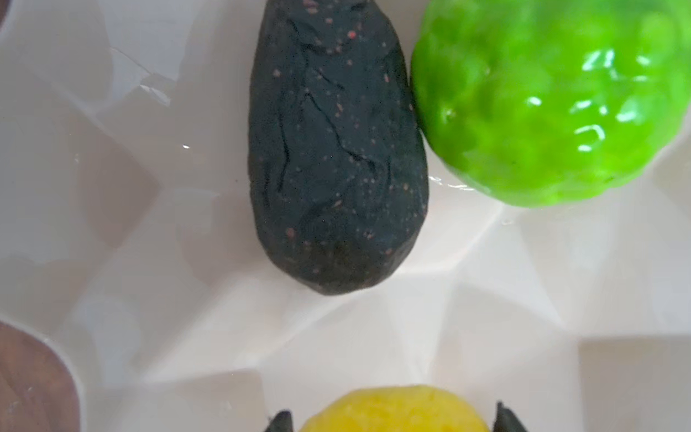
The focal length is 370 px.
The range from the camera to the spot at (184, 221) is 13 centimetres.
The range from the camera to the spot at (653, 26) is 7 centimetres.
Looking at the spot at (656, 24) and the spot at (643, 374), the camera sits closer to the spot at (656, 24).
